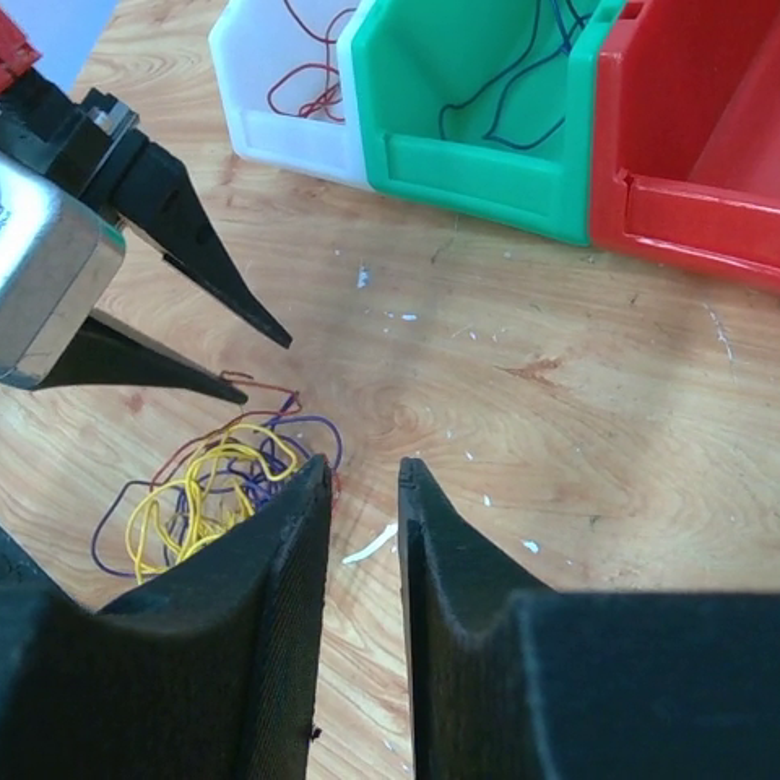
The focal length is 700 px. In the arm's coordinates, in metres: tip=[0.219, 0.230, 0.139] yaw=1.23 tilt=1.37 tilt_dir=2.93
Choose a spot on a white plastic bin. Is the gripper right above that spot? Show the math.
White plastic bin: at (260, 41)
Where the gripper would land: (574, 580)
Error right in the image ≈ -0.123 m
Error up in the image ≈ 0.296 m
Image right, in the arm's axes = (cos(yaw), sin(yaw)) = (cos(1.23), sin(1.23)) = (0.334, 0.942)
Image up, in the arm's axes = (-sin(yaw), cos(yaw)) = (-0.942, 0.334)
Move = error right × image right + error up × image up = -0.123 × (0.334, 0.942) + 0.296 × (-0.942, 0.334) = (-0.320, -0.017) m
Goal = tip + move = (0.219, 0.230) + (-0.320, -0.017) = (-0.101, 0.213) m
Length of the move = √((-0.320)² + (-0.017)²) = 0.320 m
Lined up (within 0.02 m)? 0.320 ≥ 0.02, so no
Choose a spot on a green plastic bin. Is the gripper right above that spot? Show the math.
Green plastic bin: at (499, 166)
Where the gripper would land: (574, 580)
Error right in the image ≈ 0.004 m
Error up in the image ≈ 0.151 m
Image right, in the arm's axes = (cos(yaw), sin(yaw)) = (cos(1.23), sin(1.23)) = (0.334, 0.942)
Image up, in the arm's axes = (-sin(yaw), cos(yaw)) = (-0.942, 0.334)
Move = error right × image right + error up × image up = 0.004 × (0.334, 0.942) + 0.151 × (-0.942, 0.334) = (-0.141, 0.054) m
Goal = tip + move = (0.219, 0.230) + (-0.141, 0.054) = (0.078, 0.284) m
Length of the move = √((-0.141)² + 0.054²) = 0.151 m
Lined up (within 0.02 m)? 0.151 ≥ 0.02, so no
